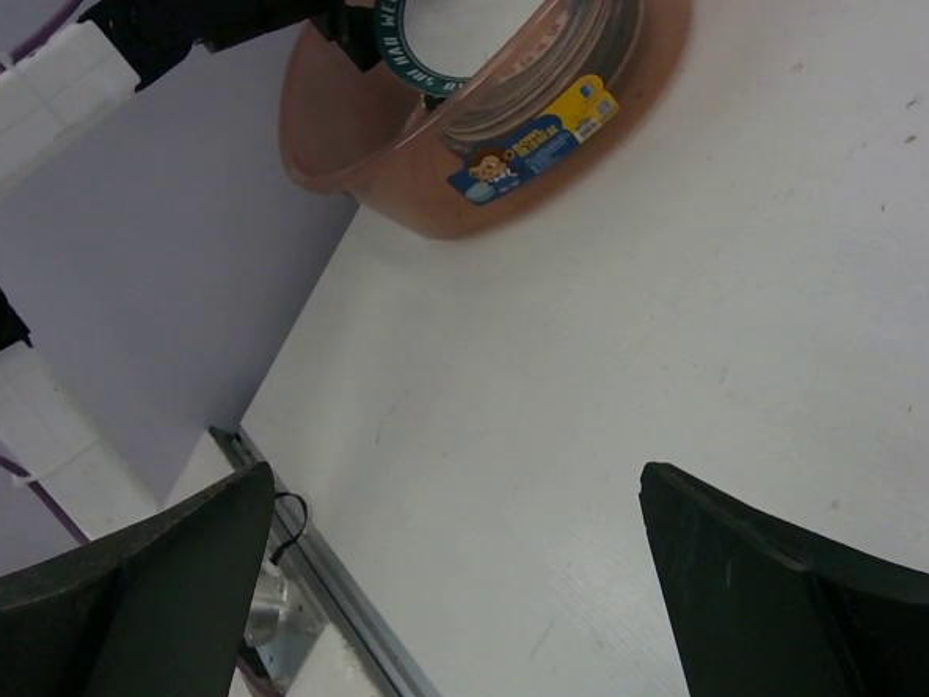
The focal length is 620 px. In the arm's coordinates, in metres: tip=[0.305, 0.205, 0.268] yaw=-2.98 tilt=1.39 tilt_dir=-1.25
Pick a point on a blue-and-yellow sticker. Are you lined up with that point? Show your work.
Blue-and-yellow sticker: at (534, 142)
Where the gripper would land if lowered vertically: (785, 603)
Error right in the picture ~ -0.080 m
Error up in the picture ~ 0.345 m
Picture right, in the arm's axes = (cos(yaw), sin(yaw)) = (cos(-2.98), sin(-2.98)) = (-0.987, -0.161)
Picture up, in the arm's axes = (-sin(yaw), cos(yaw)) = (0.161, -0.987)
Move = error right * picture right + error up * picture up = -0.080 * (-0.987, -0.161) + 0.345 * (0.161, -0.987) = (0.135, -0.328) m
New position = tip + move = (0.305, 0.205) + (0.135, -0.328) = (0.440, -0.123) m
Distance to move = sqrt(0.135**2 + (-0.328)**2) = 0.355 m
Lined up (within 0.02 m)? 0.355 >= 0.02, so no
